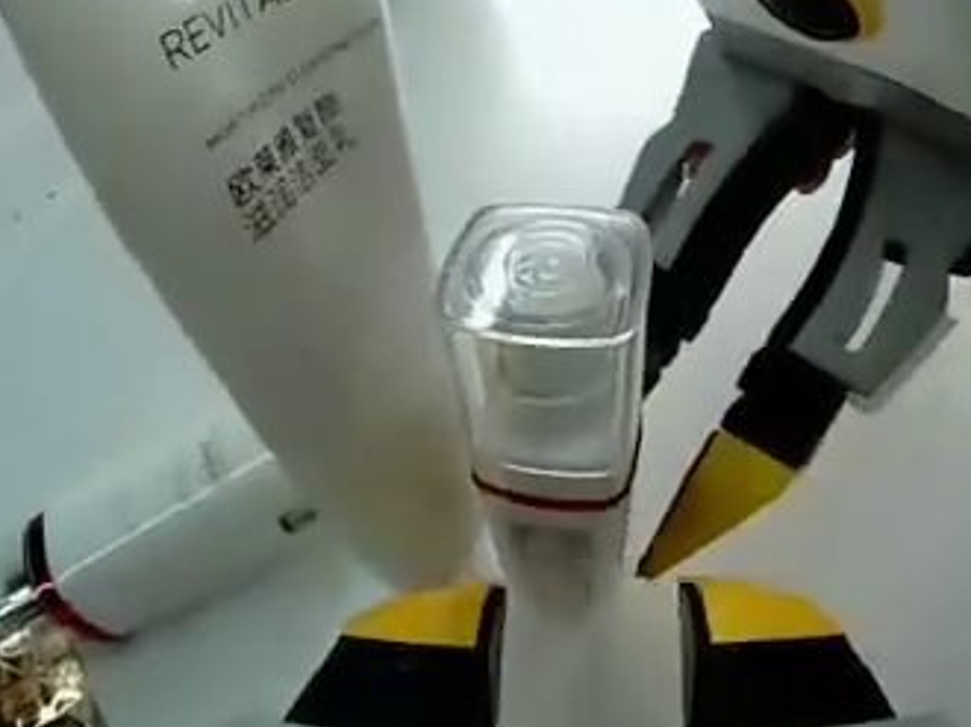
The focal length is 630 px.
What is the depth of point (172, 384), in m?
0.224
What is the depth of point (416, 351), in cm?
9.8
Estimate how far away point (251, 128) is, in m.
0.061
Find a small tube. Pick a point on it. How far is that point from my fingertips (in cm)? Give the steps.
Where the fingertips would meet: at (560, 541), depth ≈ 12.4 cm
Small tube: at (542, 284), depth ≈ 8.7 cm
Forward = object depth − fingertip depth = 8.7 − 12.4 = -3.7 cm
Right of the fingertips ≈ -0.2 cm
Down from the fingertips ≈ -5.3 cm
Distance = √(forward² + right² + down²) = √((-3.7)² + (-0.2)² + (-5.3)²) = 6.5 cm
